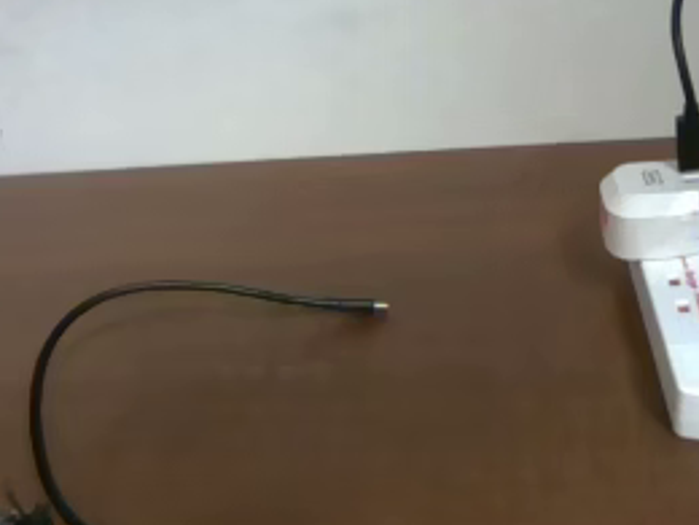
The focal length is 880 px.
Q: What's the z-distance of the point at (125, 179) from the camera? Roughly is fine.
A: roughly 25 inches
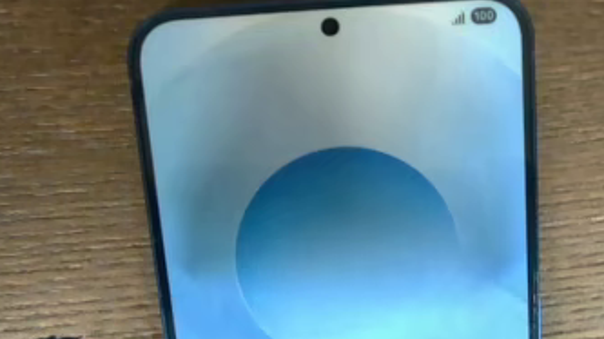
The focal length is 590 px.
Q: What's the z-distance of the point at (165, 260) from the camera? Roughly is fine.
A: roughly 5 inches
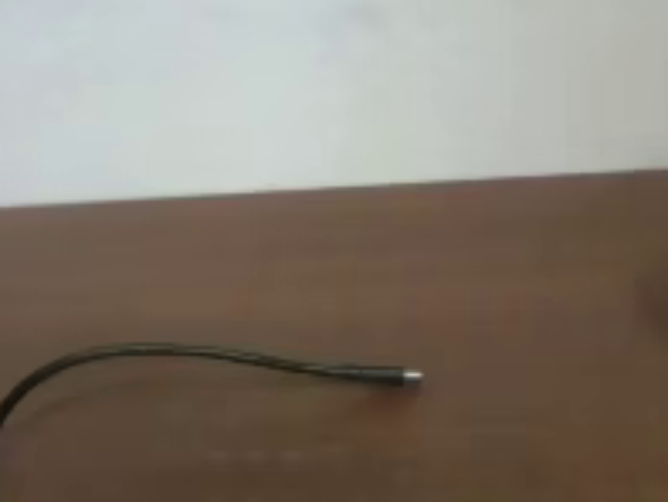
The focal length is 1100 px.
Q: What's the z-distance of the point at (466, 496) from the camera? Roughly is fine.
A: roughly 15 inches
